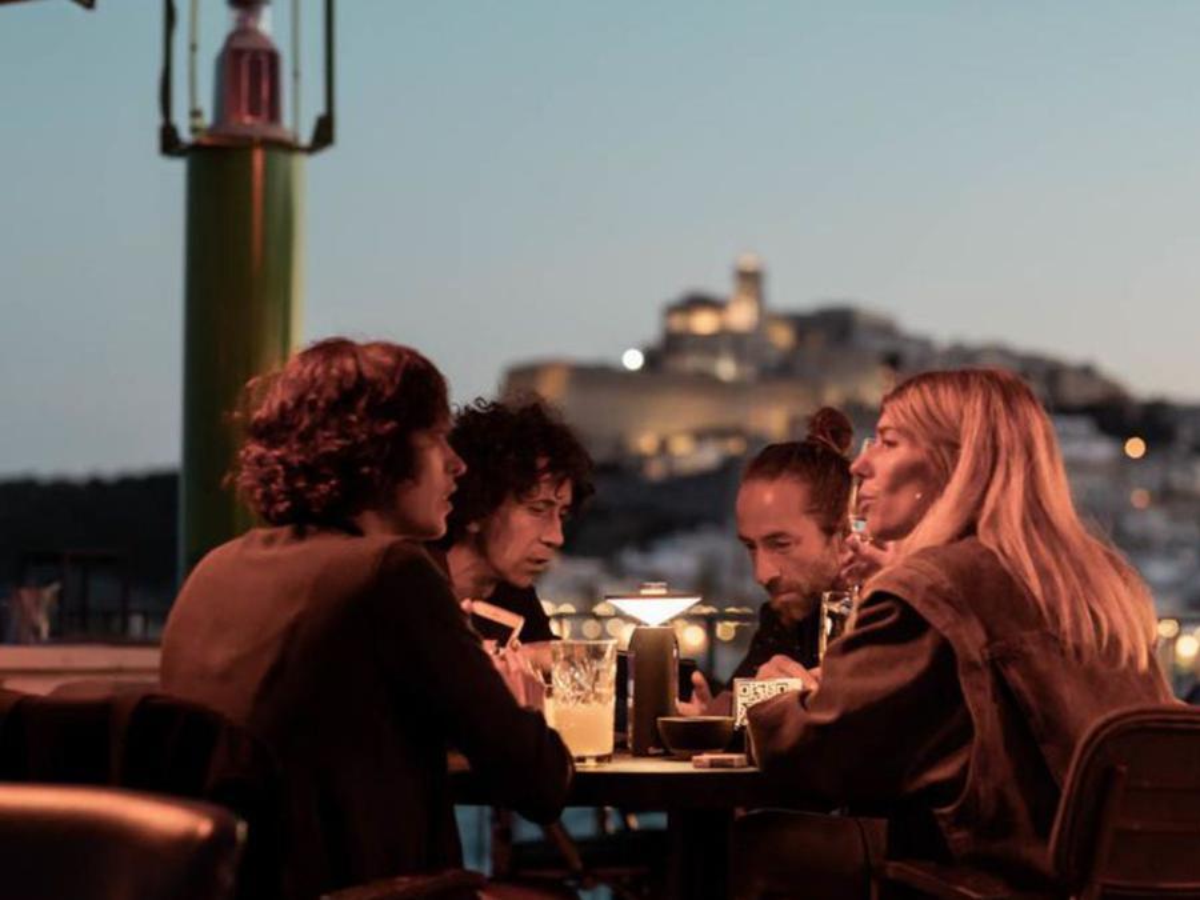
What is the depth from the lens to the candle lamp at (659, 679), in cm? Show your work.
Opposite edges: (638, 590), (660, 751)
Actual size across the line of sight ≈ 22.8 cm
Apparent size = √((660 − 638)² + (751 − 590)²) = 162 px
Focal length ≈ 2580 px
Distance from the camera = focal length × actual size ÷ apparent size = 2580 × 22.8 ÷ 162 = 363.1 cm
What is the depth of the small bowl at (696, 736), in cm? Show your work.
Opposite edges: (657, 733), (735, 733)
Actual size across the line of sight ≈ 10.6 cm
Apparent size = 735 − 657 = 78 px
Distance from the camera = focal length × actual size ÷ apparent size = 2580 × 10.6 ÷ 78 = 350.6 cm
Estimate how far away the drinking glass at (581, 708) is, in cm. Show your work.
Opposite edges: (581, 640), (578, 762)
Actual size across the line of sight ≈ 16.3 cm
Apparent size = √((581 − 578)² + (762 − 640)²) = 122 px
Distance from the camera = focal length × actual size ÷ apparent size = 2580 × 16.3 ÷ 122 = 344.7 cm
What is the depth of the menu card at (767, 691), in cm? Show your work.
Opposite edges: (733, 687), (802, 687)
Actual size across the line of sight ≈ 9.8 cm
Apparent size = 802 − 733 = 69 px
Distance from the camera = focal length × actual size ÷ apparent size = 2580 × 9.8 ÷ 69 = 366.4 cm
